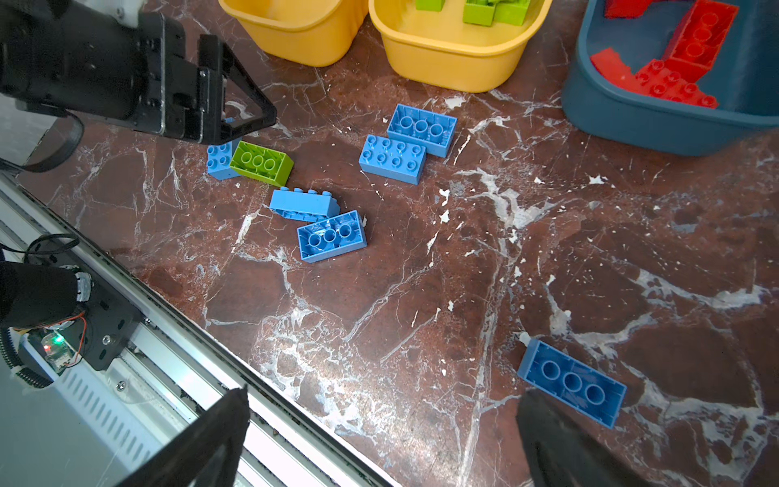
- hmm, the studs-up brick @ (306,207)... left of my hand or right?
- left
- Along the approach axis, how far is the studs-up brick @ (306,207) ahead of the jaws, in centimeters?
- about 19.8 cm
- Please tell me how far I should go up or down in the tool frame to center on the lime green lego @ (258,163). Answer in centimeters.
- up: 2.4 cm
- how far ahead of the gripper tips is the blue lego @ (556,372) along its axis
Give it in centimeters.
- about 8.6 cm
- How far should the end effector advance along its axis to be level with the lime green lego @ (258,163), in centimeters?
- about 26.1 cm
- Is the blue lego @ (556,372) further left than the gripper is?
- nope
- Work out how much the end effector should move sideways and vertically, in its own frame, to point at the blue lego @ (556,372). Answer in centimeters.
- right: 14.0 cm, down: 9.2 cm
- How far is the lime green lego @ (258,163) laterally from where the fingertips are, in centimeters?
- left: 13.5 cm
